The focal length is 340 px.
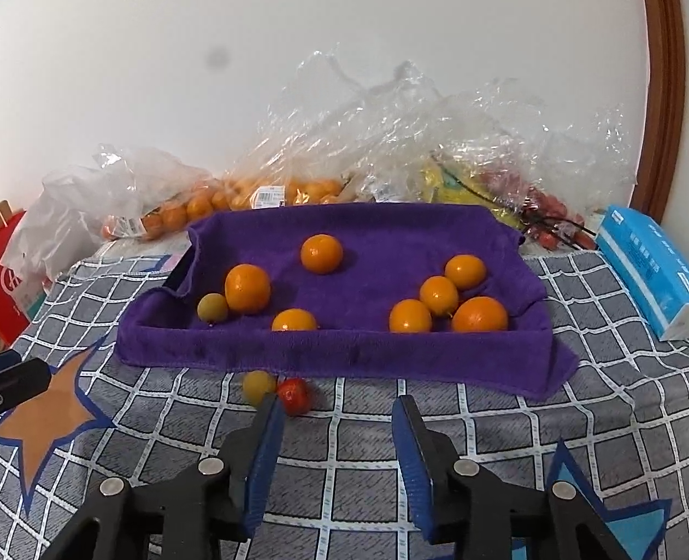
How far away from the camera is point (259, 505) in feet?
0.222

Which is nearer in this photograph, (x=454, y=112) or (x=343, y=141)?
(x=454, y=112)

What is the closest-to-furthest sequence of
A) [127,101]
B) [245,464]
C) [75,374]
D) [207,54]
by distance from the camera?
[245,464] < [75,374] < [207,54] < [127,101]

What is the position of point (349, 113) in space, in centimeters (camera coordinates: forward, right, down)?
(42.2, 0.9, -22.8)

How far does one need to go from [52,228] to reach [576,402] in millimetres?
763

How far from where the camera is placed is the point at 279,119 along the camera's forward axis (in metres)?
0.413

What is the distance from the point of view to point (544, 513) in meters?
0.055

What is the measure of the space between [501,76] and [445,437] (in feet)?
1.670

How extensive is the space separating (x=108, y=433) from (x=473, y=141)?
470mm

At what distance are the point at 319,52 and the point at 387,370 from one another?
1.178 feet

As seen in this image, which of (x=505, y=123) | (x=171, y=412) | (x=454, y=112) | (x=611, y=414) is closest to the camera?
(x=611, y=414)

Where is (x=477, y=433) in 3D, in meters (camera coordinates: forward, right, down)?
(0.176, 0.081, 0.090)

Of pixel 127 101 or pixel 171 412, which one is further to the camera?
pixel 127 101

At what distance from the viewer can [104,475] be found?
0.159m

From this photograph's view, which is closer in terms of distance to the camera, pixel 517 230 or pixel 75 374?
pixel 75 374

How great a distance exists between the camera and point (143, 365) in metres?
0.246

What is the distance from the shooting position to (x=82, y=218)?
0.503m

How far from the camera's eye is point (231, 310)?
0.926 feet

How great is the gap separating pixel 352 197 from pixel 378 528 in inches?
13.94

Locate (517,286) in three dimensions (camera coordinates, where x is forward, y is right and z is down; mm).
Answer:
(256, 145, 2)

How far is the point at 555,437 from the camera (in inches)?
6.43

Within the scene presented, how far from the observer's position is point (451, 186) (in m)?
0.390

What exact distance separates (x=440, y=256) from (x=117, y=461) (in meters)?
0.342
